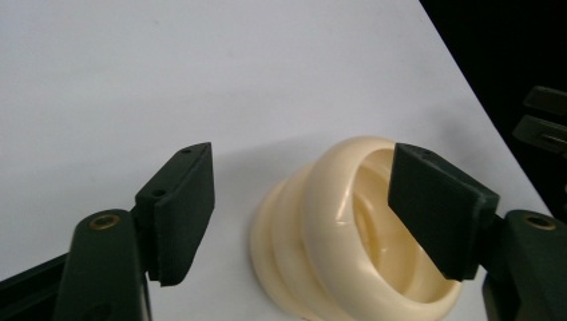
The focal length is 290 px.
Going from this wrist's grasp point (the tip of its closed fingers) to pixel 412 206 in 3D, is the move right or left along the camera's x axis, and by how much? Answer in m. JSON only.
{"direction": "right", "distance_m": 0.033}

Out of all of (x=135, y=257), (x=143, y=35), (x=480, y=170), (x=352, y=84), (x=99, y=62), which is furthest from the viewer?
(x=480, y=170)

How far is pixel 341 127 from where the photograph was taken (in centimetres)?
29.5

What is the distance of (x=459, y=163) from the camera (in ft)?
1.251

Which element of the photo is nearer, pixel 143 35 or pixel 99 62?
pixel 99 62

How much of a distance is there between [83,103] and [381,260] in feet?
0.708

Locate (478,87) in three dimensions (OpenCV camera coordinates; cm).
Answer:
(35.2, -13.2, 52.1)

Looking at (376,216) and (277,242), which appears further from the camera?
(376,216)

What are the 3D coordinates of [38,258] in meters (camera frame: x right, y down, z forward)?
(-0.127, 0.051, 0.149)

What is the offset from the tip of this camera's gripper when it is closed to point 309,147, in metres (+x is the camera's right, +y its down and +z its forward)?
(0.014, -0.014, 0.153)

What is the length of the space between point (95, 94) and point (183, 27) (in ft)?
0.317

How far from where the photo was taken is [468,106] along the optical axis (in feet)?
1.500

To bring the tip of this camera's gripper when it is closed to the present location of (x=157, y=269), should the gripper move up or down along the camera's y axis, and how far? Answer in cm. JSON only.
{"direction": "down", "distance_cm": 2.6}

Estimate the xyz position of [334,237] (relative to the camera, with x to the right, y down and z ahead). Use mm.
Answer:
(23, 34, 130)

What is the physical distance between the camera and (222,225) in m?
0.202

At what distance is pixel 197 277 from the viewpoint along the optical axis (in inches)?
7.14

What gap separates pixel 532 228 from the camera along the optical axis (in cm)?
6.6

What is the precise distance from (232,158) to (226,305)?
0.335ft

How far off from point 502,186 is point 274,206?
40.0cm

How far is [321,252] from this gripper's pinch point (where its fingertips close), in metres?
0.045

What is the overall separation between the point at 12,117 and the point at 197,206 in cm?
15.5

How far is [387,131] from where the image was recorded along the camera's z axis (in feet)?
1.082

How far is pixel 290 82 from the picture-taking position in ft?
0.932

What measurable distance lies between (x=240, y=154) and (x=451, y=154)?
0.297 metres

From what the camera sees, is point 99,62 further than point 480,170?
No

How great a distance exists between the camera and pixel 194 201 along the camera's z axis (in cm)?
8.6

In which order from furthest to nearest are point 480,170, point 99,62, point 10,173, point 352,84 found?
point 480,170, point 352,84, point 99,62, point 10,173
